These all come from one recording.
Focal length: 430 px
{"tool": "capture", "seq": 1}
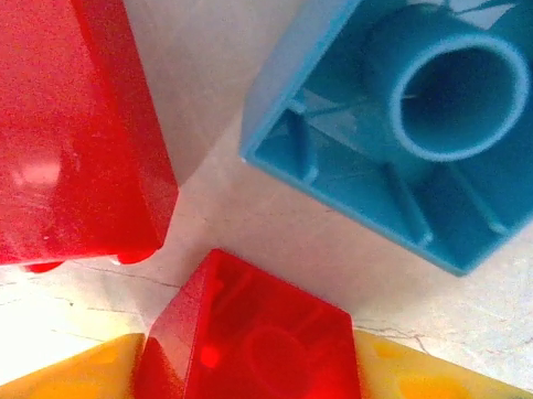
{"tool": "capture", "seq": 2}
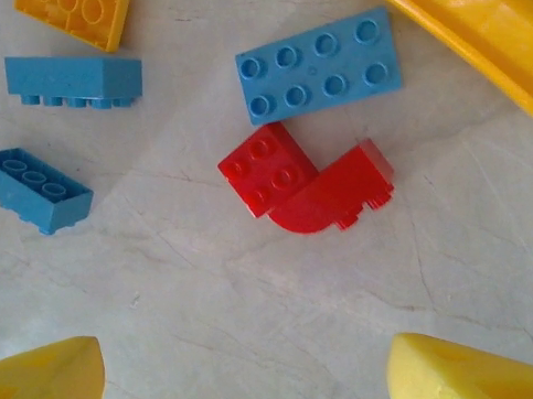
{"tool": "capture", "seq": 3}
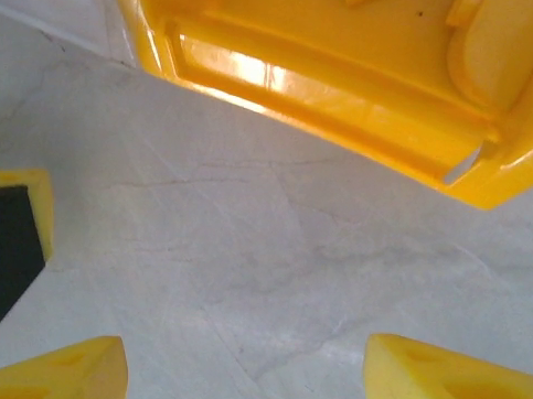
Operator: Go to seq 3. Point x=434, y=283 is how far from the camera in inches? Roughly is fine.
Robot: 7 inches.
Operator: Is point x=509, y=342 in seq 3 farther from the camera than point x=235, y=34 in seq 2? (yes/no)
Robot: No.
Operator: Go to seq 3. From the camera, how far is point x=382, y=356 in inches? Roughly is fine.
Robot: 3 inches.
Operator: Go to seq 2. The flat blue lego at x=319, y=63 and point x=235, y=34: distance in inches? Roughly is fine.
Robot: 2 inches.
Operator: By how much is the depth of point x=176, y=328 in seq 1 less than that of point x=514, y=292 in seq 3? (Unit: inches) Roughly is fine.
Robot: 4 inches.
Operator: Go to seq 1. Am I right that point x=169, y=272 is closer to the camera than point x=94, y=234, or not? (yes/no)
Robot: No.
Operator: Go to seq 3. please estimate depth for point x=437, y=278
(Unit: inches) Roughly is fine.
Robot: 7 inches.
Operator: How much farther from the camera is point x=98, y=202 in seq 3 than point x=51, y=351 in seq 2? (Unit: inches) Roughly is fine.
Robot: 5 inches.
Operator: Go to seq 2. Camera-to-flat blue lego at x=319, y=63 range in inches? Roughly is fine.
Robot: 7 inches.
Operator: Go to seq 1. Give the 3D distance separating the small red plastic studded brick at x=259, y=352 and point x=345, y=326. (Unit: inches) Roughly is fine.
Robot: 1 inch.
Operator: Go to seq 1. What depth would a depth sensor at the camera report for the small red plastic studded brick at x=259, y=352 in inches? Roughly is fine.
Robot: 3 inches.
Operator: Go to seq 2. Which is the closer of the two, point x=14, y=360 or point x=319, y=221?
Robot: Point x=14, y=360.
